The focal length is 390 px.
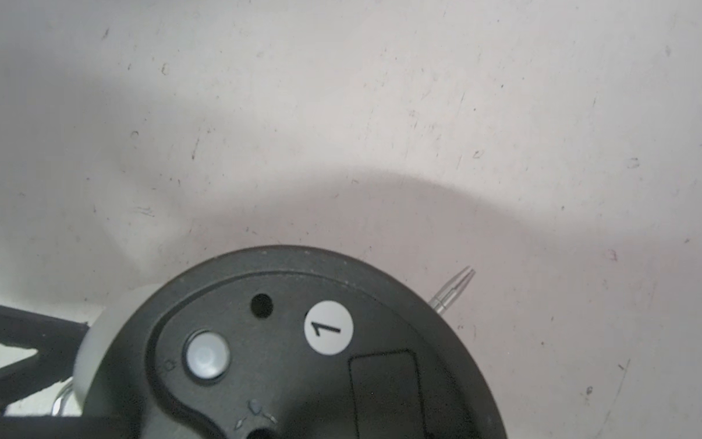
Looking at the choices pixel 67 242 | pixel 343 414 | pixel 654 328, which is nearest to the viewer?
pixel 343 414

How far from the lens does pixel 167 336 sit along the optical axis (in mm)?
100

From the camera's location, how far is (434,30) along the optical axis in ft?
0.53

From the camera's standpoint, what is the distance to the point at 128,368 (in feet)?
0.33

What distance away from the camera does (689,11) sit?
154 millimetres

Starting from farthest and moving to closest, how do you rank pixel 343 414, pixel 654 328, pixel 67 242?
pixel 67 242, pixel 654 328, pixel 343 414

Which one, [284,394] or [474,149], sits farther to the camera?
[474,149]

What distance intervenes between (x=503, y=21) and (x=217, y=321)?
5.80 inches

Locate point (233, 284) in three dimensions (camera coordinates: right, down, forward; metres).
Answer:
(-0.031, 0.016, 0.099)

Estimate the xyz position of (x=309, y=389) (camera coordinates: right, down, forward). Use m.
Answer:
(-0.010, 0.040, 0.094)

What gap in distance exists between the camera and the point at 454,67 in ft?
0.52

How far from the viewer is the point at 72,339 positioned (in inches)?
5.19

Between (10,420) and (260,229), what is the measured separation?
0.09 meters

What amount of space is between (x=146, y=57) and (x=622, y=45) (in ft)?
0.63

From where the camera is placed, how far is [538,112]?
0.505ft

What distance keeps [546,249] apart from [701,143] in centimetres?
6.3

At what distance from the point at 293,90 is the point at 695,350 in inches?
6.70

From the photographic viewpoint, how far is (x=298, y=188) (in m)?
0.16

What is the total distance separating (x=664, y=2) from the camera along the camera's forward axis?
155 mm

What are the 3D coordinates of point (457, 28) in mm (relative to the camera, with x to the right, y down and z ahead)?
(41, -69, 162)

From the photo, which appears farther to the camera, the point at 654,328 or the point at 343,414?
the point at 654,328

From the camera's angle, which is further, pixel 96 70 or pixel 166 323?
pixel 96 70

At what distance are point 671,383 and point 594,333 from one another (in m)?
0.03
